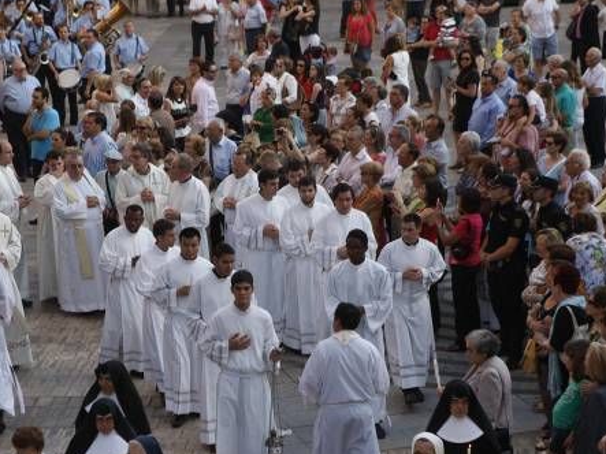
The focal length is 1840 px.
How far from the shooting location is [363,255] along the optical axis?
13792 millimetres

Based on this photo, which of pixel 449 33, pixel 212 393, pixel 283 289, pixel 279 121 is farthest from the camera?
pixel 449 33

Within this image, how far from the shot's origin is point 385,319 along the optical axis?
1405 cm

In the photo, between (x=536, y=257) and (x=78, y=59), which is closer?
(x=536, y=257)

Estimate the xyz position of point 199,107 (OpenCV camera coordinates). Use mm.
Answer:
(-1218, -1403, 21560)

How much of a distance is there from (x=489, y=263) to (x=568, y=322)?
2602 millimetres

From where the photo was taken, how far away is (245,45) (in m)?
29.8

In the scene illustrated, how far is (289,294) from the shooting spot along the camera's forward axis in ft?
52.3

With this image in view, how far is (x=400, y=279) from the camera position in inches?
572

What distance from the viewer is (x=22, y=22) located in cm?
2648

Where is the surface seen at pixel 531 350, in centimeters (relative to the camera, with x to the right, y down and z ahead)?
(161, 87, 1307)

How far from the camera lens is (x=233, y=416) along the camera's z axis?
41.4 feet

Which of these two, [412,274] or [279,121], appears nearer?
[412,274]

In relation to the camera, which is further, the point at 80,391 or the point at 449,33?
the point at 449,33

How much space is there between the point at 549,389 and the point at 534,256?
275 centimetres

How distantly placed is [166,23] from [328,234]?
69.7 ft

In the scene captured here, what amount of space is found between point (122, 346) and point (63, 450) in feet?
6.13

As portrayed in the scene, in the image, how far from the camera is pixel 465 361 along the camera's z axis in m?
15.5

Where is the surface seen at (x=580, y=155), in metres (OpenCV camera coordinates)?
(2.33, -0.60, 15.59)

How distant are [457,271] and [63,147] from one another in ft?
14.8

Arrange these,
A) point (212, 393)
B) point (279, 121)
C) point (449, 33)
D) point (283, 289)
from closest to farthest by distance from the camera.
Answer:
1. point (212, 393)
2. point (283, 289)
3. point (279, 121)
4. point (449, 33)

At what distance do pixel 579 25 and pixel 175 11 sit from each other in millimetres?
12209

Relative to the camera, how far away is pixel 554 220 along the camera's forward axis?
1503cm
